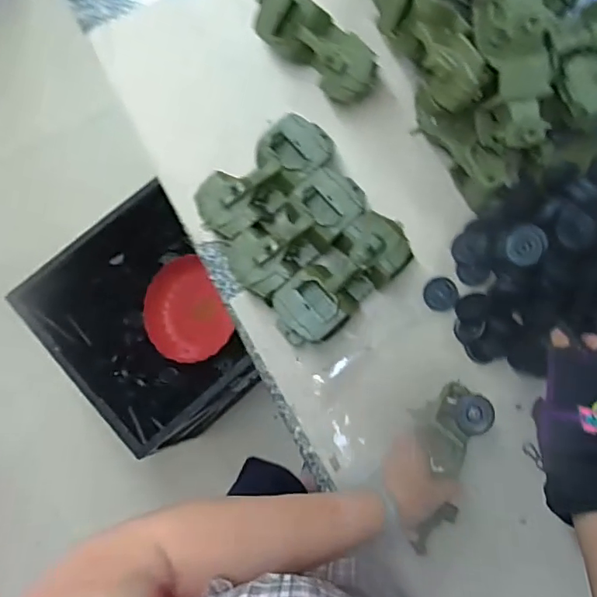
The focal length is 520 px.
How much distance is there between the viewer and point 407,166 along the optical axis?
71.4 centimetres

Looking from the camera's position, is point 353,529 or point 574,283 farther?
point 574,283

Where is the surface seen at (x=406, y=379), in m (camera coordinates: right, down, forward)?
(0.143, 0.104, 0.653)

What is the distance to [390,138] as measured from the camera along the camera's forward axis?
72.6cm

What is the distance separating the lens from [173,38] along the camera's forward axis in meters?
0.774

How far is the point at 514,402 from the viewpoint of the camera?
0.632 meters

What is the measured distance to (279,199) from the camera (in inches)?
26.86

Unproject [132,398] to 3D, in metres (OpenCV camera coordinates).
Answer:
(-0.367, 0.230, 1.280)

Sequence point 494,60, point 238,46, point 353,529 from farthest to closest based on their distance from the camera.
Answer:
1. point 238,46
2. point 494,60
3. point 353,529

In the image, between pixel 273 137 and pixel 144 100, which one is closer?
pixel 273 137

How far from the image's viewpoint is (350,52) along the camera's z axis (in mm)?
669

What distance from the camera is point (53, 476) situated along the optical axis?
4.933 ft

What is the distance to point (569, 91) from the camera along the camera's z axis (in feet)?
1.855

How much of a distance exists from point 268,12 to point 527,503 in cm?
71.3

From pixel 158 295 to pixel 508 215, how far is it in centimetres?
93.3

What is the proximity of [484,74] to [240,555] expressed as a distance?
0.538 meters

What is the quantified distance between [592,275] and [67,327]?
1154 millimetres

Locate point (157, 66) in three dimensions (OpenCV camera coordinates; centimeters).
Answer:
(-19.1, -33.2, 77.8)

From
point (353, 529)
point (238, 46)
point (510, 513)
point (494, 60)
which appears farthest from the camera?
point (238, 46)

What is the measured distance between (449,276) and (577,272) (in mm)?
166

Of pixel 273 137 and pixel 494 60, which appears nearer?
pixel 494 60

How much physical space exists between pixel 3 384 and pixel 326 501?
1406 millimetres

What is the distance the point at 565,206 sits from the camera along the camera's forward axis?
21.97 inches
